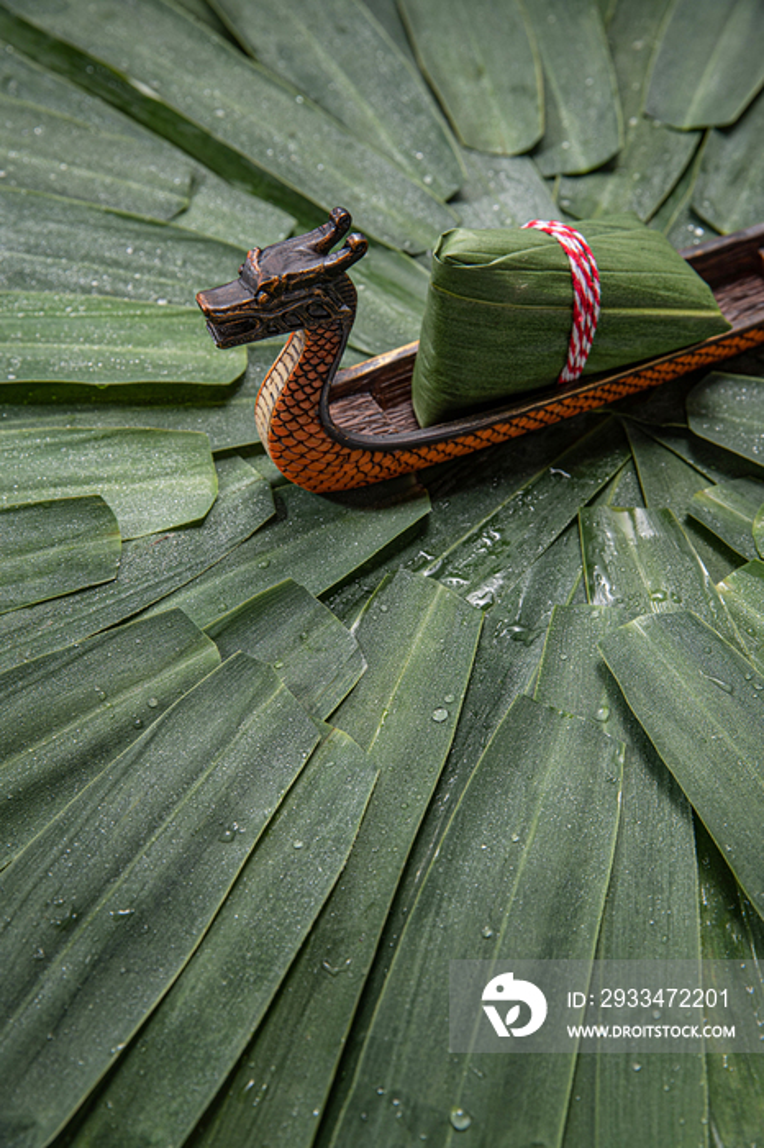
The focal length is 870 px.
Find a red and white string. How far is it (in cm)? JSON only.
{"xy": [581, 294], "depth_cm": 27.2}
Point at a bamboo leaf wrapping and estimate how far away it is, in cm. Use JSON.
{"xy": [535, 310], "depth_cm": 26.7}
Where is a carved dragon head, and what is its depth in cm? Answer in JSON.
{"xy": [286, 286], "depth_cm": 23.3}
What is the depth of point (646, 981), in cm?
20.7
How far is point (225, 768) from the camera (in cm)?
22.1
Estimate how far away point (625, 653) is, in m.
0.243
